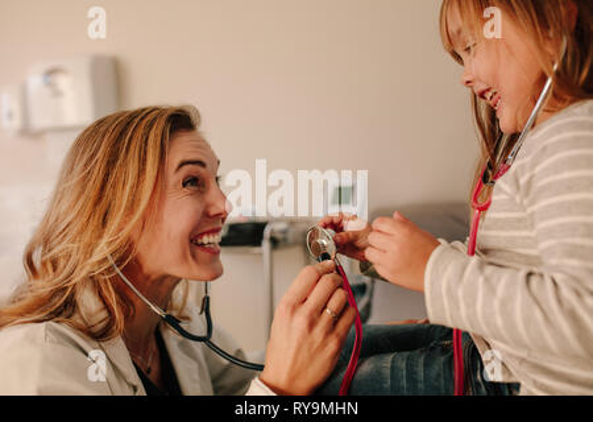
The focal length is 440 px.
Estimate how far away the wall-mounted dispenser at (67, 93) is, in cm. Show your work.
Edge pixels: (25, 92), (119, 92)
True span ≈ 18.1 cm
Apparent span = 119 - 25 = 94 px
Depth = focal length * true span / apparent span = 440 * 18.1 / 94 = 84.7 cm
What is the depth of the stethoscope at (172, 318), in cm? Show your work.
Edge pixels: (108, 257), (262, 369)
True span ≈ 31.8 cm
Apparent span = sqrt((262 - 108)^2 + (369 - 257)^2) = 190 px
Depth = focal length * true span / apparent span = 440 * 31.8 / 190 = 73.6 cm
